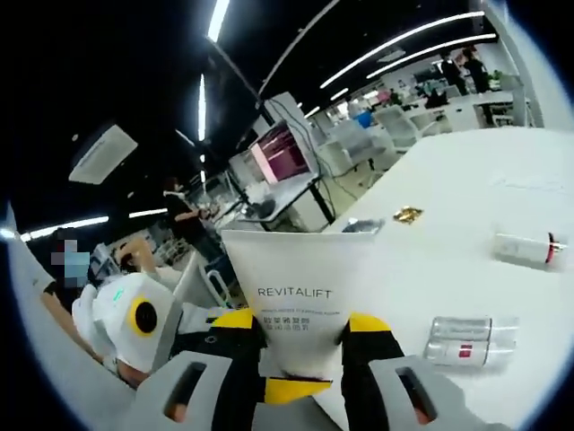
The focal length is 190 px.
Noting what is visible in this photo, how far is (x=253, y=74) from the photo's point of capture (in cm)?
269.7

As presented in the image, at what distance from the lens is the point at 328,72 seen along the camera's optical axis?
380.3 cm

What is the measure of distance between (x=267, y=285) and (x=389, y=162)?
261.5cm

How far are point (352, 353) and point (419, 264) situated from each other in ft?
0.937

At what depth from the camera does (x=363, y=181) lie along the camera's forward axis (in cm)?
271.5

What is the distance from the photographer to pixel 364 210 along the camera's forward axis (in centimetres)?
54.7

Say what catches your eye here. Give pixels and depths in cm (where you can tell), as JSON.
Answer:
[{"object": "white tube marked REVITALIFT", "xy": [295, 270], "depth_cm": 7.7}, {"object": "white table", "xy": [466, 197]}, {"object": "red cap", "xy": [551, 250]}]

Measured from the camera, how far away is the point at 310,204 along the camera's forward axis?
6.786 feet

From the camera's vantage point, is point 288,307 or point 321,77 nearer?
point 288,307

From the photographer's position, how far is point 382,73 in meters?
3.712

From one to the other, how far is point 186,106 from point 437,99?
3.567 meters

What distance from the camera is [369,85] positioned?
164.43 inches

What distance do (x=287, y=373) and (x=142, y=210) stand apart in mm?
5449

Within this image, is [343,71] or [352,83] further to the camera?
[352,83]

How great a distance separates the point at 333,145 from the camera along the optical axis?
10.223 feet

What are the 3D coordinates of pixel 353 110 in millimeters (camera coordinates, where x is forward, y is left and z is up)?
(4283, -1466, 3041)

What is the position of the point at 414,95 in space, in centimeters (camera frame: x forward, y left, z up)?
(345.6, -306.2, 341.0)

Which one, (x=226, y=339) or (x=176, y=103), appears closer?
(x=226, y=339)
